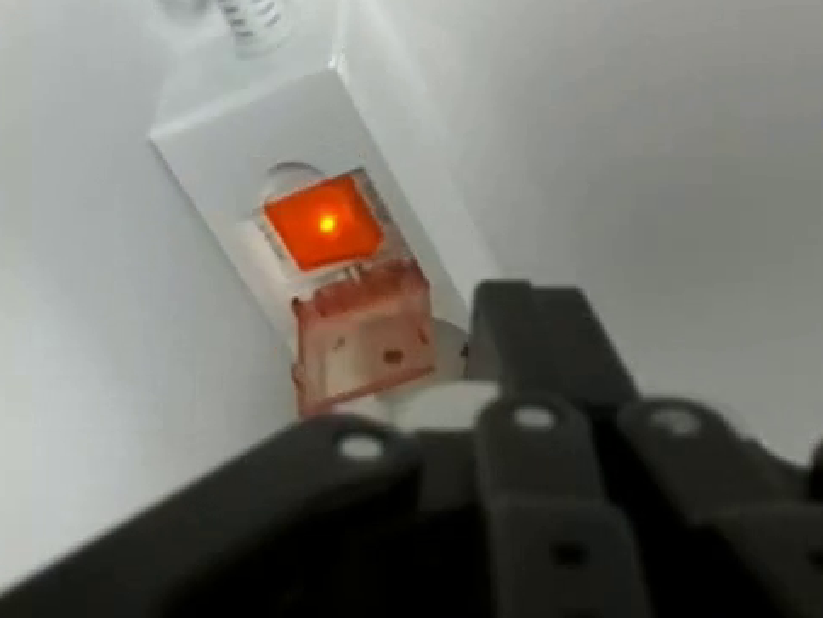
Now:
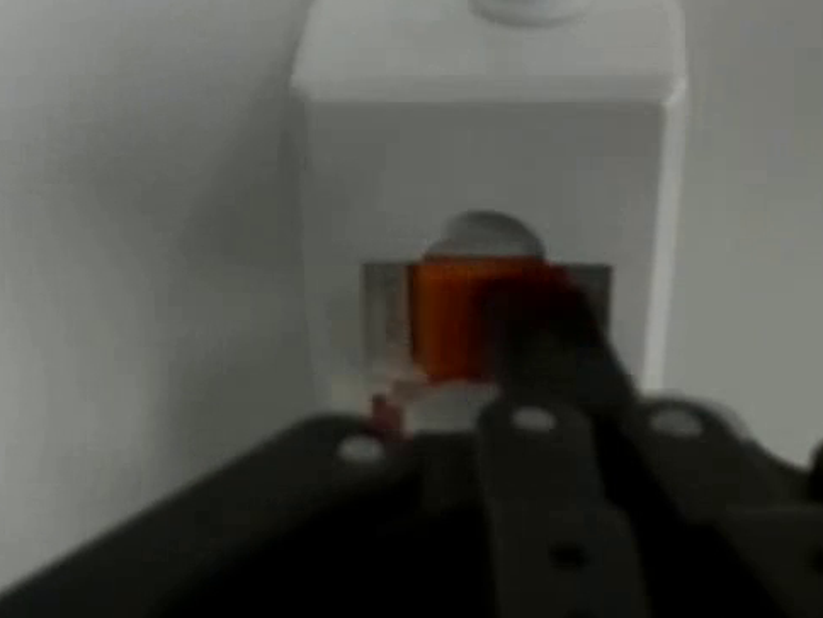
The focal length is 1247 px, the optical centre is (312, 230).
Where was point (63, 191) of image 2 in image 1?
[215, 266]
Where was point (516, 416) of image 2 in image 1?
on the gripper
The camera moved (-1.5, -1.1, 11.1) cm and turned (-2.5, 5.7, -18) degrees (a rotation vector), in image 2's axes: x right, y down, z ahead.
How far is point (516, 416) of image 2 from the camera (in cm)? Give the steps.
In image 1: it moves with the camera, so can't triangulate
Depth by eye ≈ 12.8 cm
